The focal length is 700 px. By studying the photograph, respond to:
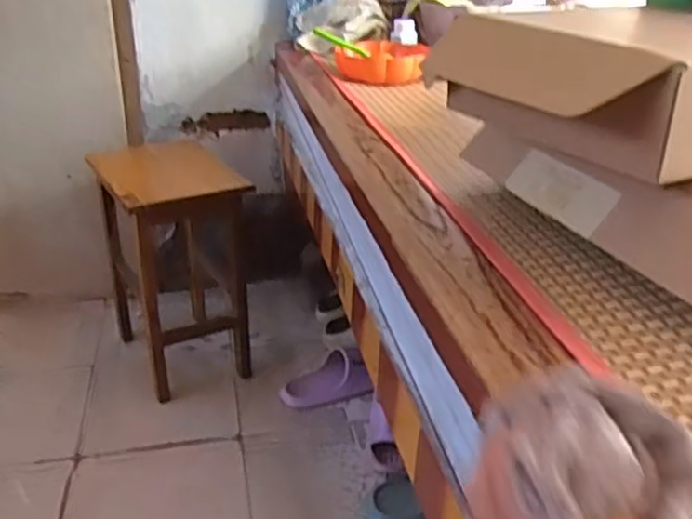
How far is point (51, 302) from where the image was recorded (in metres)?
1.673

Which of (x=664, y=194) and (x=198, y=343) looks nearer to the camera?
(x=664, y=194)

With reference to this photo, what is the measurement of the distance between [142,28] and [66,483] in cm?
96.7

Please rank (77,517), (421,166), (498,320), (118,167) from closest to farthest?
1. (498,320)
2. (421,166)
3. (77,517)
4. (118,167)

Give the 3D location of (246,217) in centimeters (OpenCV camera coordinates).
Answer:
(-26.0, -11.1, 183.4)

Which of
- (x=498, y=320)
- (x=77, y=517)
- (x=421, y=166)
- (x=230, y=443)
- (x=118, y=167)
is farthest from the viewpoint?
(x=118, y=167)

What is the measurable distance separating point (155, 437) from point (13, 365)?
40.8cm

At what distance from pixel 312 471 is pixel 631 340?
0.875 meters

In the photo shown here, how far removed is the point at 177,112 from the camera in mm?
1649

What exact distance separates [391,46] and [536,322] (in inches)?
37.14

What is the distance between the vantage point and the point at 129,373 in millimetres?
1503

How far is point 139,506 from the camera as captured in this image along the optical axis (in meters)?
1.167

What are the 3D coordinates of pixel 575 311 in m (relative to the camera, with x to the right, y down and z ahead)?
(0.174, 0.039, 0.531)

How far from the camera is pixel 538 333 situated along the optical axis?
49.7 cm

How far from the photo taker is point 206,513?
1.155 metres

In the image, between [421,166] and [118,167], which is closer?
[421,166]

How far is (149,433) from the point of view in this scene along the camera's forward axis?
1327 mm

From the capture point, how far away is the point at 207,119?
1665mm

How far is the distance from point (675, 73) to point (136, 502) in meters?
1.053

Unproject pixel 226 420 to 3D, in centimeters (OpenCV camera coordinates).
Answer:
(-23.4, 31.6, 136.7)

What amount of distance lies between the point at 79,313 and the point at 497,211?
1228 millimetres

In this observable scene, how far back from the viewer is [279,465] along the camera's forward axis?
1276mm
